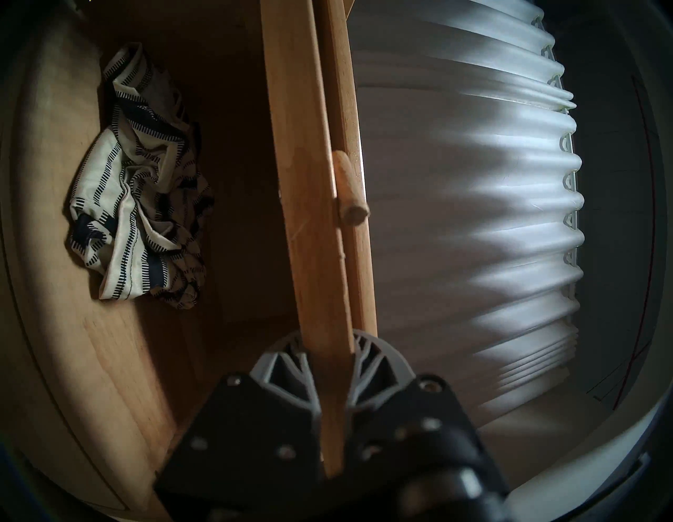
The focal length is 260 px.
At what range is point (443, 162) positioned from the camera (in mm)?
1126

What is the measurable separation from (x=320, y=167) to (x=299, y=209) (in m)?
0.016

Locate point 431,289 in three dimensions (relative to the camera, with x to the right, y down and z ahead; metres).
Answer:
(0.473, 0.147, 1.212)

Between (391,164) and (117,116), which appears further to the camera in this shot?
(391,164)

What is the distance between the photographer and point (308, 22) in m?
0.077

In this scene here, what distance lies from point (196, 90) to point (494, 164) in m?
1.362

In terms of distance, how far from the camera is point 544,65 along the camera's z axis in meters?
1.149

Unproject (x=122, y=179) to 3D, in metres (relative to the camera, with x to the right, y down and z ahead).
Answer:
(-0.161, -0.061, 0.173)

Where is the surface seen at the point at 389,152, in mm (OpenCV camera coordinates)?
(239, -447, 1058)

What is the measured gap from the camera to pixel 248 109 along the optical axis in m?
0.370

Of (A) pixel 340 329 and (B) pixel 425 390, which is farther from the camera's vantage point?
(A) pixel 340 329

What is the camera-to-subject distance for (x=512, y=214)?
4.131 ft

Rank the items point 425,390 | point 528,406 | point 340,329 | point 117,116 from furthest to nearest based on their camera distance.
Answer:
point 528,406, point 117,116, point 340,329, point 425,390

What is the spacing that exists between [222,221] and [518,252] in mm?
1481

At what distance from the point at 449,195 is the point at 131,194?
1.231m

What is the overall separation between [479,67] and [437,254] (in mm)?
931

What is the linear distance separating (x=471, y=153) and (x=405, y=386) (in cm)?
136.5

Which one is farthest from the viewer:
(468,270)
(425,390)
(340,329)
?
(468,270)

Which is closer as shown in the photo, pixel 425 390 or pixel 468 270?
pixel 425 390

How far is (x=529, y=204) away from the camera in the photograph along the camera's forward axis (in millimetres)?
1267

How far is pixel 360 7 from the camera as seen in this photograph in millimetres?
890

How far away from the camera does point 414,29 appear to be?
958mm

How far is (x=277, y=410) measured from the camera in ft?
0.221
